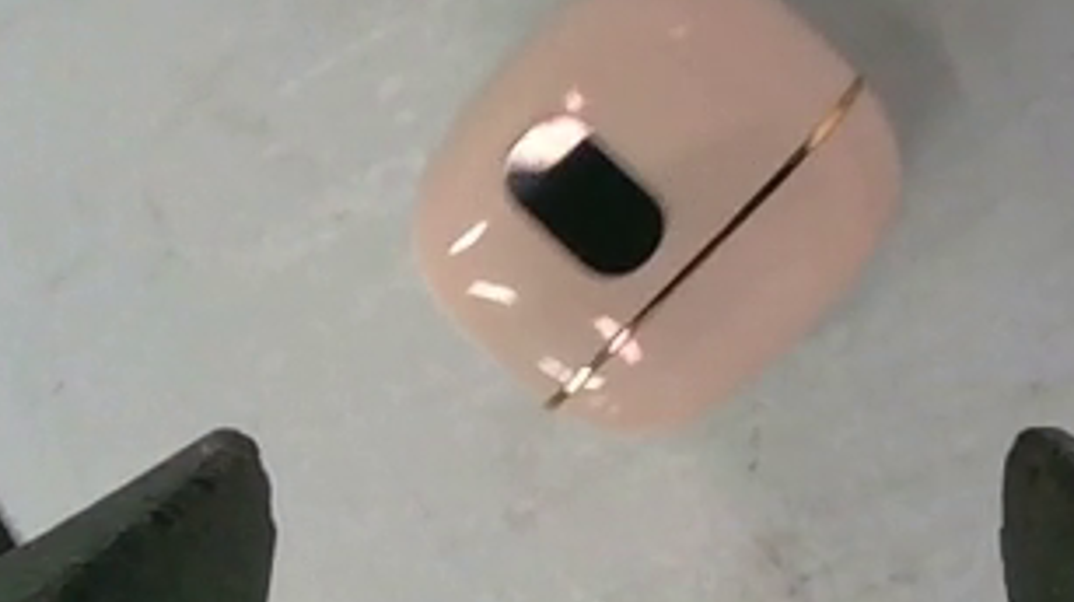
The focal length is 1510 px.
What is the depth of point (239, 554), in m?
0.138
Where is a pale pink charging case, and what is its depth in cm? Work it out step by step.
Position in the image: (659, 197)
Endpoints: (498, 355), (817, 36)
Apparent span = sqrt((817 - 498)**2 + (355 - 36)**2) = 451 px
Physical span ~ 5.1 cm
Distance from the camera = focal length * physical span / apparent span = 1510 * 5.1 / 451 = 17.1 cm
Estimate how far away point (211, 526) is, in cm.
12.9
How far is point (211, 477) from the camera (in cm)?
13.0
